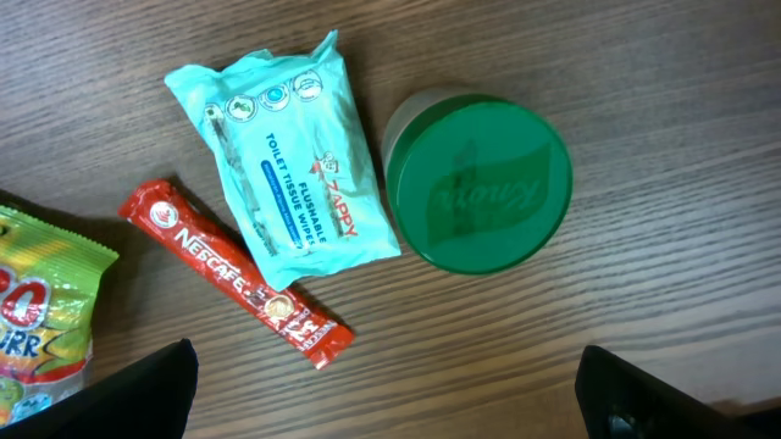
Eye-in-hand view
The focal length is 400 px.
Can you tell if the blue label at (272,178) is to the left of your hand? yep
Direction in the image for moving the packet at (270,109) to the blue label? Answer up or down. down
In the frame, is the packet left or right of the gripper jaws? left
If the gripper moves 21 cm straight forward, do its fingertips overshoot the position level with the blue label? yep
